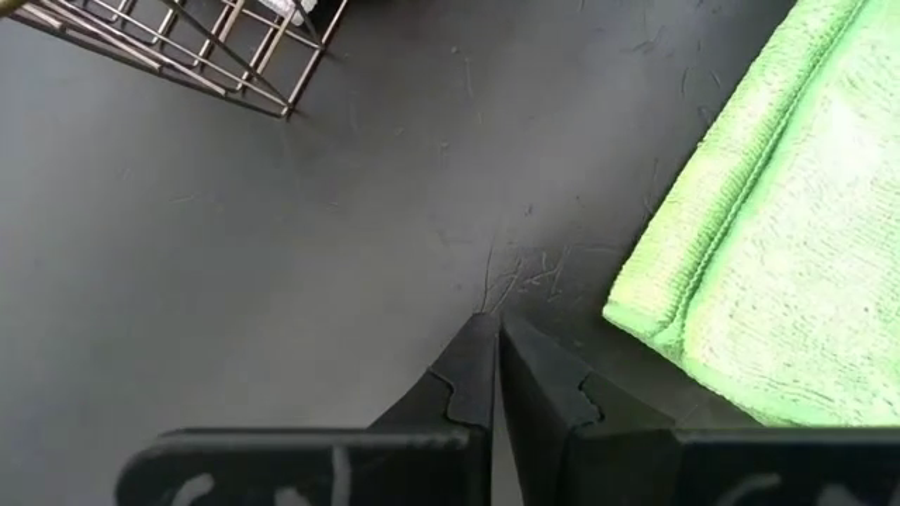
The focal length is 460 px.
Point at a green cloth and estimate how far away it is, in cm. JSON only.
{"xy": [757, 287], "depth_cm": 16.1}
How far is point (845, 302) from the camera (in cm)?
15.6
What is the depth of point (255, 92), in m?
0.202
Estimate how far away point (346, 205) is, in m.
0.192
